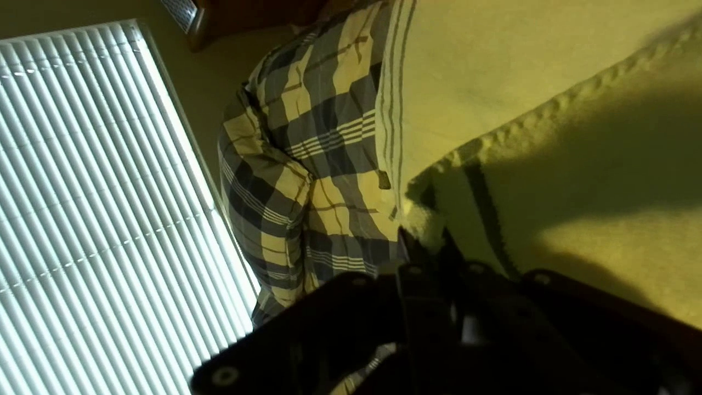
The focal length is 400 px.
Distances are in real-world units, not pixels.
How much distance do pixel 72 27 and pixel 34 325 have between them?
1180mm

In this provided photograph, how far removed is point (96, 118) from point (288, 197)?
1.11m

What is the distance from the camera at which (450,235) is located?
155 millimetres

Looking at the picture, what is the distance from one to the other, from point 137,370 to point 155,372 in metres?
0.07

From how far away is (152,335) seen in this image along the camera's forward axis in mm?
1737

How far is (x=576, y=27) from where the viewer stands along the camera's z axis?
0.28 meters

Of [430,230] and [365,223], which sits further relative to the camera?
[365,223]

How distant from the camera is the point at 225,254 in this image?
188.4 centimetres

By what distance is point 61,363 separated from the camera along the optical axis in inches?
62.51

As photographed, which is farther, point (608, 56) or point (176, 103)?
point (176, 103)

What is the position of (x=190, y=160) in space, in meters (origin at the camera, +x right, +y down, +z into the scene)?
(-0.733, -0.181, 1.815)

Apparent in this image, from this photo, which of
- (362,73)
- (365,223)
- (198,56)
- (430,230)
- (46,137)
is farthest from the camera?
(198,56)

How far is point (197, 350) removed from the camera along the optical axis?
1824mm

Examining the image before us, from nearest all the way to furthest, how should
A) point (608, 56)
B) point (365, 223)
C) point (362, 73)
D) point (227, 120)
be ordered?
point (608, 56) → point (362, 73) → point (365, 223) → point (227, 120)

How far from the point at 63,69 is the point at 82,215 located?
0.58m

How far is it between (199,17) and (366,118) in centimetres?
122.4

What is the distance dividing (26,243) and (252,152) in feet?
3.61

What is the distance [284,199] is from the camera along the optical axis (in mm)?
1052

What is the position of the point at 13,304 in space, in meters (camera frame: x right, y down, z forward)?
(-1.278, 0.393, 1.517)

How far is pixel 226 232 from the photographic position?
1887mm

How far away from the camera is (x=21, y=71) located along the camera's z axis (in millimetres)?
1535

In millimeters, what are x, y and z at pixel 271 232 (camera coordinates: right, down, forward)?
(-232, 92, 1147)

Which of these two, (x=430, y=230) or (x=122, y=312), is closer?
(x=430, y=230)
